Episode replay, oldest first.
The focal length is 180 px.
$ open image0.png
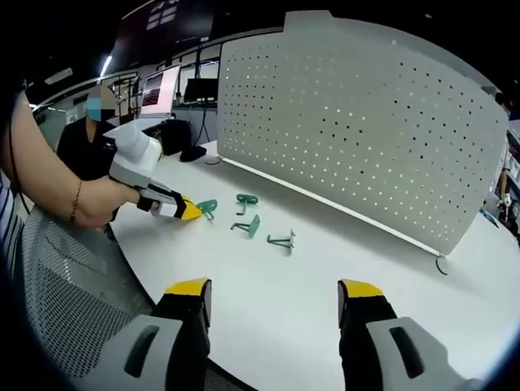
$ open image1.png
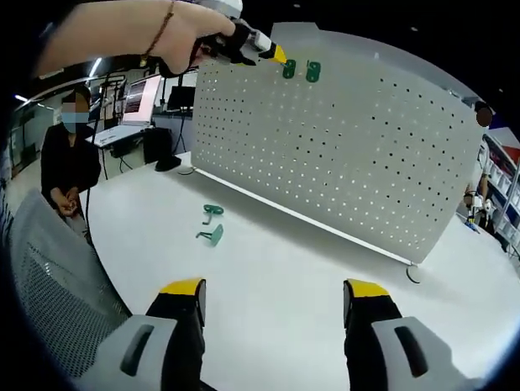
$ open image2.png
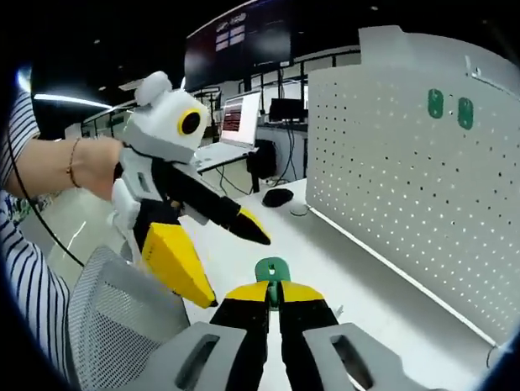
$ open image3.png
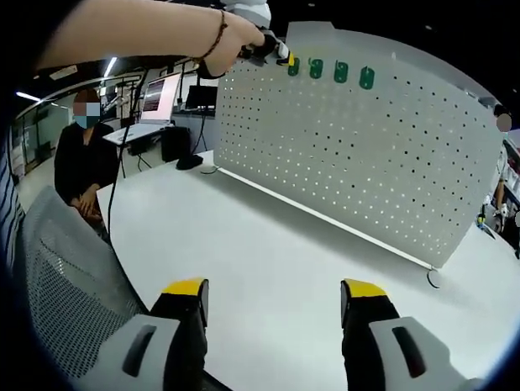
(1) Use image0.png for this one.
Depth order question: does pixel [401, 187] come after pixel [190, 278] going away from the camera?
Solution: yes
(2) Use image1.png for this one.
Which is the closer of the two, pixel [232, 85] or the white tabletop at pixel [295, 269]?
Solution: the white tabletop at pixel [295, 269]
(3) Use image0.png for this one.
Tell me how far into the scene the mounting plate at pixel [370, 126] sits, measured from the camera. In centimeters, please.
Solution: 25.8 centimeters
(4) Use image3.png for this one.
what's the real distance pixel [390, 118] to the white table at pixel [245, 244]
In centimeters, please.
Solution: 34.3 centimeters
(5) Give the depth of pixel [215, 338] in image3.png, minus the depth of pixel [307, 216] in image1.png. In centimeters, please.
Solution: -23.5 centimeters
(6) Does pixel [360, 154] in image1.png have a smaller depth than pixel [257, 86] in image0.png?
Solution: yes
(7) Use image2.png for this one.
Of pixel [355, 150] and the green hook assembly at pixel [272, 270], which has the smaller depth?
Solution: the green hook assembly at pixel [272, 270]
